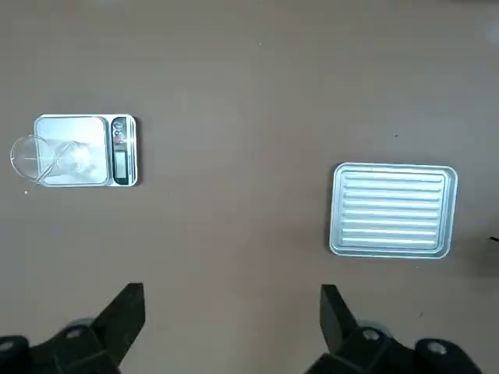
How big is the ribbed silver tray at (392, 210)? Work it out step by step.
True span ≈ 25.8 cm
Edges: (331, 208), (453, 213)
Apparent span = √((453 - 331)² + (213 - 208)²) = 122 px
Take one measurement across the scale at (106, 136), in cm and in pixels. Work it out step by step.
True span ≈ 14.7 cm
Edges: (86, 114), (86, 186)
Apparent span = 186 - 114 = 72 px
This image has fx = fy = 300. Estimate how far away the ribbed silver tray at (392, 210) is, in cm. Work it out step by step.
Distance = focal length × true span / apparent span = 300 × 25.8 / 122 = 63.4 cm
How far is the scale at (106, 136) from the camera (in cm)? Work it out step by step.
Distance = focal length × true span / apparent span = 300 × 14.7 / 72 = 61.2 cm
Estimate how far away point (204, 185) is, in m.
0.643
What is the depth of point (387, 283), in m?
0.661
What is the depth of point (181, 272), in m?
0.666
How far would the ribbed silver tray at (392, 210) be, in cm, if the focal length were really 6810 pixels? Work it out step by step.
Distance = focal length × true span / apparent span = 6810 × 25.8 / 122 = 1440.1 cm
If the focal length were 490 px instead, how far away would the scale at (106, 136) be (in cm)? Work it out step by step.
Distance = focal length × true span / apparent span = 490 × 14.7 / 72 = 100.0 cm
